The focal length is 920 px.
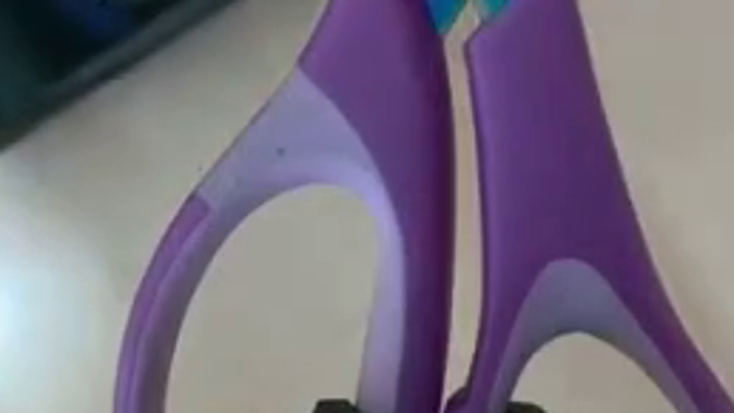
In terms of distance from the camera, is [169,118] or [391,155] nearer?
[391,155]

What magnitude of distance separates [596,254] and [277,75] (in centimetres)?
11.2

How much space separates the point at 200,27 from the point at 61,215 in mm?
60

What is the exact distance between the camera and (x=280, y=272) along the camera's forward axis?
0.210 meters

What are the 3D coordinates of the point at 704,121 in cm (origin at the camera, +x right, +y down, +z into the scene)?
(6.4, -1.6, 17.8)

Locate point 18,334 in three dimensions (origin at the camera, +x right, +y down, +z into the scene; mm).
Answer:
(-91, 33, 235)

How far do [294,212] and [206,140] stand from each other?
2.5 cm

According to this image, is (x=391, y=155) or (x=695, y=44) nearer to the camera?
(x=391, y=155)

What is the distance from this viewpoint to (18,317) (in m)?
0.233

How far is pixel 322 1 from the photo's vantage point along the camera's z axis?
188 mm

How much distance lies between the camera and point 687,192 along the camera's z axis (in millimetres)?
182

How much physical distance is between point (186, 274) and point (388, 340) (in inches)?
1.00

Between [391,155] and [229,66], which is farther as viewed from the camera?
[229,66]

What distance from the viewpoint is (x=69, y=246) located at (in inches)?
8.76

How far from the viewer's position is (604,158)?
0.317ft

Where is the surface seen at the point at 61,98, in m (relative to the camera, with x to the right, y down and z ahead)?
(-0.060, -0.021, 0.182)

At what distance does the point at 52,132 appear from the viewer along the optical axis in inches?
8.41

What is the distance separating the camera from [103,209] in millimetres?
217

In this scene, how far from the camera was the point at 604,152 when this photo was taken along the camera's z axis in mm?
97

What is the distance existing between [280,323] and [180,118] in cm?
5.2

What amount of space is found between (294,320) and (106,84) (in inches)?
2.67
